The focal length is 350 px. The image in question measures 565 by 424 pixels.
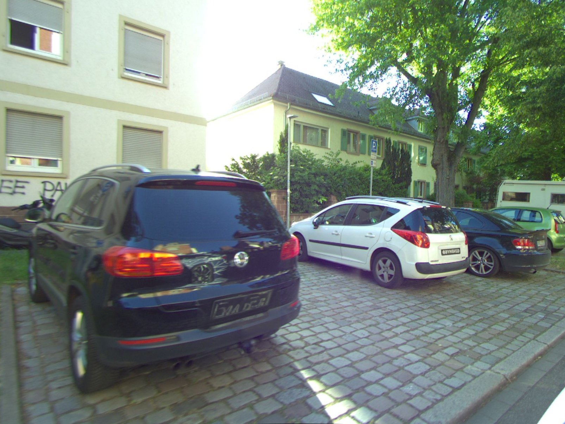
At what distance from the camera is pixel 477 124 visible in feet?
52.4

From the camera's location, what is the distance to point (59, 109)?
9886 millimetres

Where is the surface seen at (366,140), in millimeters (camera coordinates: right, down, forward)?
(5766, -4733, 23729)

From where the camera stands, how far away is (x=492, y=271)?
22.9 ft

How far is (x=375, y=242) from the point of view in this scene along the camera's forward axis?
6.10m

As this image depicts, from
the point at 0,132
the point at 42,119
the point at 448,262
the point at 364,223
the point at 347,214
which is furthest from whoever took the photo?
the point at 42,119

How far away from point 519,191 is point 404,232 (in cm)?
1958

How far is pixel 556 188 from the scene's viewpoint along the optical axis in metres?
18.2

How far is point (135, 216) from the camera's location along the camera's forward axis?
2.43m

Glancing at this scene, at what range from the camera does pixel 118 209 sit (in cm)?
257

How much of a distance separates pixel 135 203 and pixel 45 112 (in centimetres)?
940

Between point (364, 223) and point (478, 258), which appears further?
point (478, 258)

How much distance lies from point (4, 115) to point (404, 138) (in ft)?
79.4

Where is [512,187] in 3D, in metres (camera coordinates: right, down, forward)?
(13.44, -1.37, 19.81)

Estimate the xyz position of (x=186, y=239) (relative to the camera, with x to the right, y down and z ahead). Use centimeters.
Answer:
(-66, 18, 246)

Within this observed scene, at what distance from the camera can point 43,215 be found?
13.2 feet

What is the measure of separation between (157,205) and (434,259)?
452 centimetres

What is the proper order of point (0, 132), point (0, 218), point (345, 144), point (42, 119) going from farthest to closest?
1. point (345, 144)
2. point (42, 119)
3. point (0, 132)
4. point (0, 218)

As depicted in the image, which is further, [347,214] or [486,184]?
[486,184]

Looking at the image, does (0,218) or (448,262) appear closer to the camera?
(448,262)

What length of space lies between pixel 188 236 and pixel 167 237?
5.6 inches

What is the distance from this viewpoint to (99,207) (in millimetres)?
2884

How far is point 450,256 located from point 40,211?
5.80m
